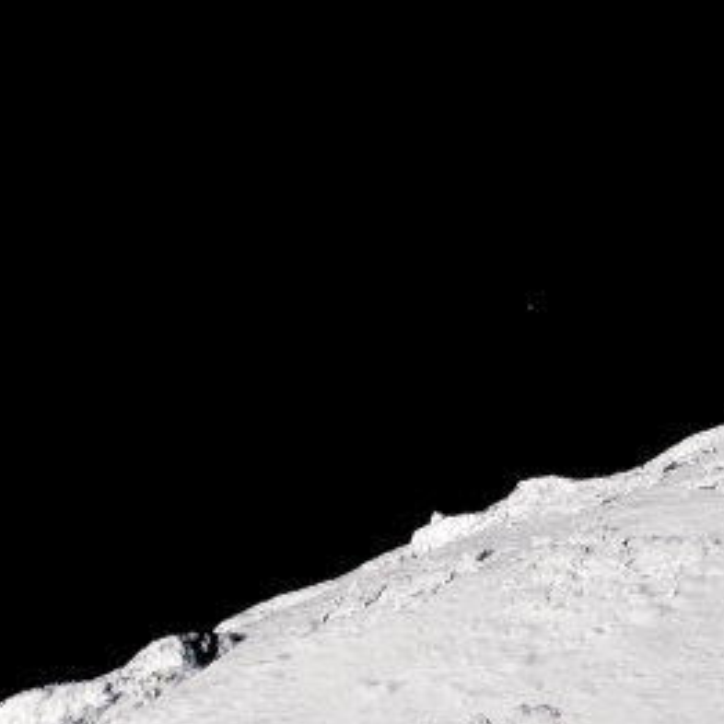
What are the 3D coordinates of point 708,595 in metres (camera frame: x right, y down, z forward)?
(11.24, 7.63, 27.39)

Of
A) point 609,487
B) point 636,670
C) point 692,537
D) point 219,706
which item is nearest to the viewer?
point 636,670

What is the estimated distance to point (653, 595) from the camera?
94.4 ft

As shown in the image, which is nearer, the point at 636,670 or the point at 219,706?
the point at 636,670

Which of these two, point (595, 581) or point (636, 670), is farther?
point (595, 581)

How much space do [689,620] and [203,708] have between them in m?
18.6

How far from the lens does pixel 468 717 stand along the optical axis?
24.7m

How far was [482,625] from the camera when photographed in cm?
3136

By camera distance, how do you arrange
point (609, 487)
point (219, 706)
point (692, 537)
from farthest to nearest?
point (609, 487), point (219, 706), point (692, 537)

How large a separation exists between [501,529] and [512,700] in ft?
72.8

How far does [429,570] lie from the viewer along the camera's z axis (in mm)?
41424

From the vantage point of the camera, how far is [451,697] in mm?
26419

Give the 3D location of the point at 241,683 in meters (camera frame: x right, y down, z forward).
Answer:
(-4.58, 12.88, 35.20)

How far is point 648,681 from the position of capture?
23365 millimetres

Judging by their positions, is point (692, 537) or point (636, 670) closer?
point (636, 670)

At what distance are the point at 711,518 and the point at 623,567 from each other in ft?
18.9

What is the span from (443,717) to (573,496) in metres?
26.0

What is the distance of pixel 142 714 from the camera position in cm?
3647

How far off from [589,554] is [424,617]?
275 inches

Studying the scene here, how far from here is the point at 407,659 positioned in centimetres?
3086

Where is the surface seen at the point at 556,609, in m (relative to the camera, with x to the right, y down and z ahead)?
(6.95, 8.80, 30.32)

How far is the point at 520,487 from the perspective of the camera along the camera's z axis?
2091 inches

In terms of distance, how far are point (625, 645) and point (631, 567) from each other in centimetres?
605
